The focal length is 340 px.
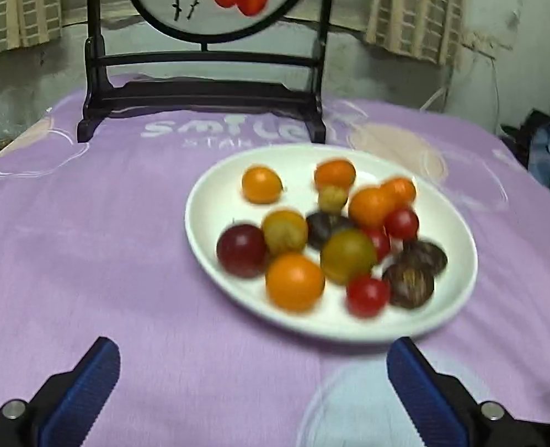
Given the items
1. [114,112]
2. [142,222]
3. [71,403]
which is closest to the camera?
[71,403]

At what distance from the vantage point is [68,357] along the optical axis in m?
0.175

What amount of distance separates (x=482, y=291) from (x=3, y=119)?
4.905 ft

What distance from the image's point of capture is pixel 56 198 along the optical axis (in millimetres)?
296

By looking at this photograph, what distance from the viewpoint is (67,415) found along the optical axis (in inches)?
2.47

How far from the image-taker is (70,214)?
280 mm

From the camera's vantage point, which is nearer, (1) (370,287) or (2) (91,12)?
(1) (370,287)

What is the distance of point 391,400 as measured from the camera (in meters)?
0.187

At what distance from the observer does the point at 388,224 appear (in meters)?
0.274

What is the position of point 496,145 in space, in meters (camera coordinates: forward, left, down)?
(0.576, -0.454, -0.164)

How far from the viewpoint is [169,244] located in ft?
0.894

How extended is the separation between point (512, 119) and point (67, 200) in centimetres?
159.3

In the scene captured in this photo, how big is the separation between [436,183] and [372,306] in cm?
27.7

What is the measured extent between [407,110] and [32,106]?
1.245 m

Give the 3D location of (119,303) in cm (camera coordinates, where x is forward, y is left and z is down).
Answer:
(21.7, 10.9, 5.6)

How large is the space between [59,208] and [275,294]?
230mm

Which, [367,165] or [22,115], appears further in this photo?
[22,115]

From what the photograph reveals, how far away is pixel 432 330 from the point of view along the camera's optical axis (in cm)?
23.5

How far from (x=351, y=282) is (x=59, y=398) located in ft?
0.635

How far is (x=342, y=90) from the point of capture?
1120mm

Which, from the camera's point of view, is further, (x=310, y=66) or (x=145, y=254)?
(x=310, y=66)

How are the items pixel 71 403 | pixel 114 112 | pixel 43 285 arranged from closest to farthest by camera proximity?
pixel 71 403 → pixel 43 285 → pixel 114 112

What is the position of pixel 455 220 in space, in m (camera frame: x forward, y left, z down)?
(0.300, -0.178, -0.005)
